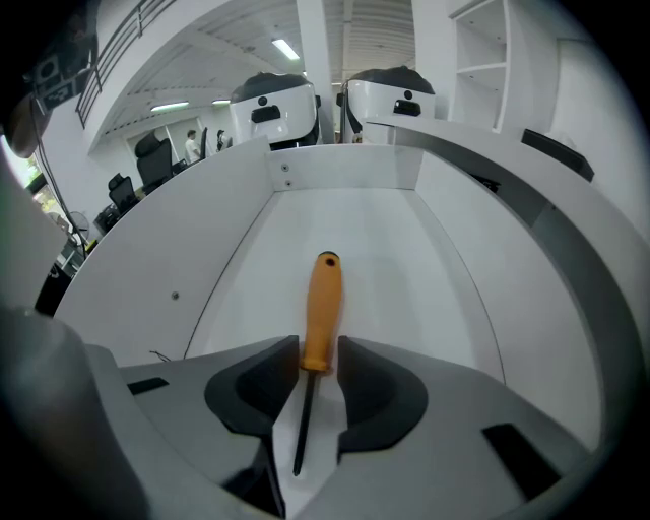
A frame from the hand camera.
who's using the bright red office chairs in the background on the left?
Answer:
the office chairs on the left are black, not red, and they look empty.
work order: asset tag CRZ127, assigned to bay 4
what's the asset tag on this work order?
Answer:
the asset tag is CRZ127.
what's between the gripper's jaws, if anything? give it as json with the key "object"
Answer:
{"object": "screwdriver"}
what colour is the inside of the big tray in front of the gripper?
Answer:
white
How much deeper does point column 351, row 167 sit in the image than point column 340, row 323? Roughly is fine. Write numbers in words.
Answer:
thirteen centimetres
Give the 3D distance separating the orange-handled screwdriver at column 323, row 304 and the open white drawer at column 406, row 244. Roughly is fine. Write numbers in words.
Answer:
twelve centimetres
Calculate the distance from point column 205, row 333 to point column 380, row 266. Roughly is fine. Write numbers in words.
Answer:
eighteen centimetres
